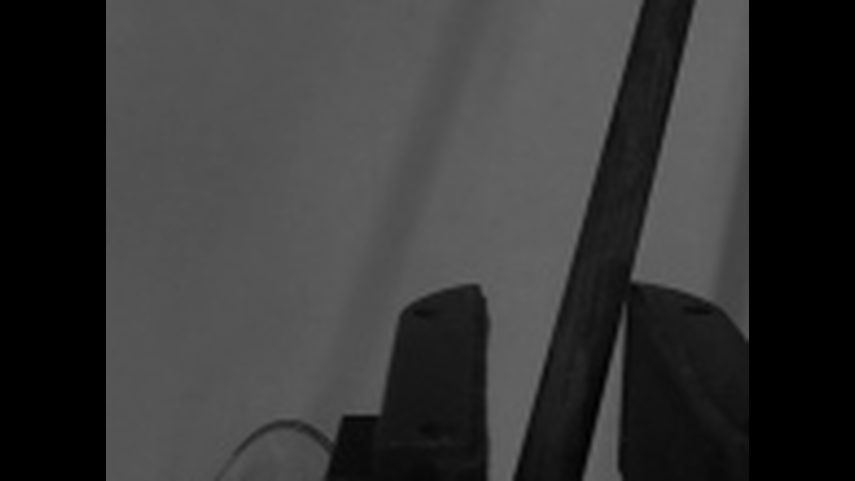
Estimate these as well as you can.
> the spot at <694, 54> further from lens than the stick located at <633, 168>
Yes.
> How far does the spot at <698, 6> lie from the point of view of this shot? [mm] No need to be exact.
195 mm.
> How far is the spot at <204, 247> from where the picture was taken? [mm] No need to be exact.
187 mm.
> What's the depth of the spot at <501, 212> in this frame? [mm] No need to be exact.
183 mm.
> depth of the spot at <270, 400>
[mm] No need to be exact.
175 mm.
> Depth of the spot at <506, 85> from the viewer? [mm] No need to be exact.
193 mm.
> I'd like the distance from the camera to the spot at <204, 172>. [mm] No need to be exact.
192 mm.
